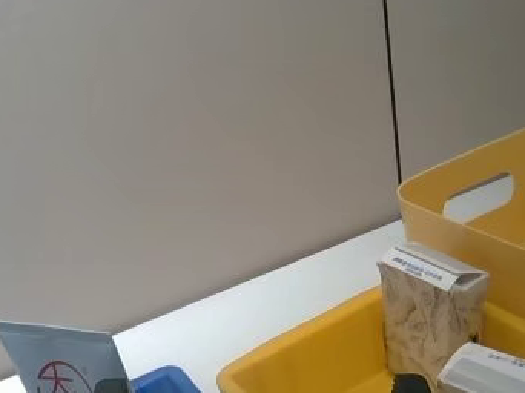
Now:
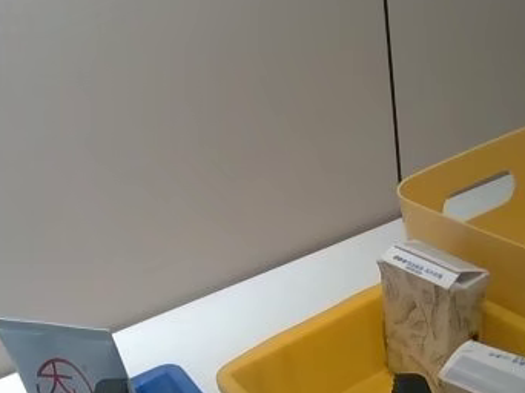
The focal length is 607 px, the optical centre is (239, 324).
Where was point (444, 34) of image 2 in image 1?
[444, 36]
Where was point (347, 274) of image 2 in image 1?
[347, 275]
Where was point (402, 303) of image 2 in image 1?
[402, 304]
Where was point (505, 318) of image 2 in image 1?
[505, 320]
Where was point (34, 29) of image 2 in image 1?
[34, 32]
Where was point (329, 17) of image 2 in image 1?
[329, 19]
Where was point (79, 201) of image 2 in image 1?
[79, 203]
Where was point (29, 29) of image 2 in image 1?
[30, 32]
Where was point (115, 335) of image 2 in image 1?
[116, 337]
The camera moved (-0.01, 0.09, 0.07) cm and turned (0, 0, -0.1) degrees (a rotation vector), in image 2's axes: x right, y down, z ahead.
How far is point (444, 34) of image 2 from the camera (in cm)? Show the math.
In image 1: (444, 36)
Lens distortion: small
With the camera's turn undone = (444, 36) rotated by (0, 0, 0.1) degrees = (445, 36)
Disparity in y = 36 - 34 = 2 px, too small to triangulate
Depth ≈ 58.9 cm
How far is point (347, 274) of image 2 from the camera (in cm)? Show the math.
In image 1: (347, 275)
Lens distortion: small
With the camera's turn undone = (347, 275) rotated by (0, 0, 0.1) degrees = (347, 275)
Disparity in y = 275 - 274 = 1 px, too small to triangulate
Depth ≈ 61.1 cm
